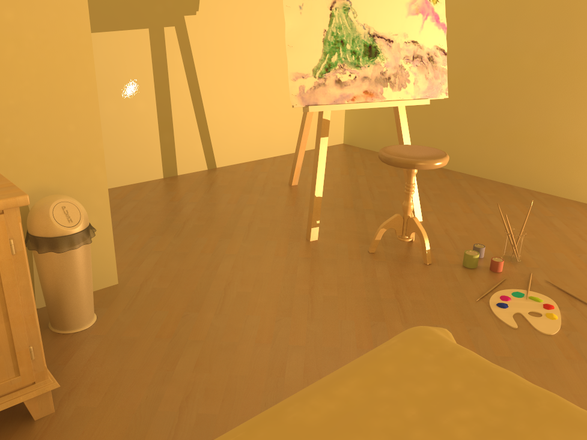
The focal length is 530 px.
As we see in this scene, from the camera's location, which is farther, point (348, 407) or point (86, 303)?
point (86, 303)

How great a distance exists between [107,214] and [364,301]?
1.20m

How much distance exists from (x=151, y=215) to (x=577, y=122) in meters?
2.91

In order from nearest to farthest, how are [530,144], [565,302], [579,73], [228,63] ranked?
[565,302], [579,73], [530,144], [228,63]

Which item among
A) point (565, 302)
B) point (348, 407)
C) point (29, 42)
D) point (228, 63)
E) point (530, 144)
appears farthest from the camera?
point (228, 63)

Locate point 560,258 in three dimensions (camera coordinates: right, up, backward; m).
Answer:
(1.42, -0.20, -2.84)

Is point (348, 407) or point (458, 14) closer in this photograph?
point (348, 407)

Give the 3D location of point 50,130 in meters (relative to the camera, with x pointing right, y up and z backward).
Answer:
(-0.95, 0.35, -2.08)

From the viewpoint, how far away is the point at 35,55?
1.97m

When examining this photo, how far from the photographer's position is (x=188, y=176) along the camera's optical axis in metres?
4.13

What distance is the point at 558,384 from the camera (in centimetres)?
185

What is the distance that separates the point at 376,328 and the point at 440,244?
1008 millimetres

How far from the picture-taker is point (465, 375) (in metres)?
1.21

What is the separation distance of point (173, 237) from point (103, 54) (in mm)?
1420

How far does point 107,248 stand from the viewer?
2.38m

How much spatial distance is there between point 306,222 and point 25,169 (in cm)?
165

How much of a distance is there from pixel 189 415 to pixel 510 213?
8.51 ft

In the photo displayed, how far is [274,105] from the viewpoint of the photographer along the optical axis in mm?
4596

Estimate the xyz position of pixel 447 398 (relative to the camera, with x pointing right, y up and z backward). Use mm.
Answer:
(326, -379, -1131)

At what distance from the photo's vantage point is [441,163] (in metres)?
2.56

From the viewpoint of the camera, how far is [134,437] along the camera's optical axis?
1.57 meters

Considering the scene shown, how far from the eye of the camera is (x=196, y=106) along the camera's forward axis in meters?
4.08
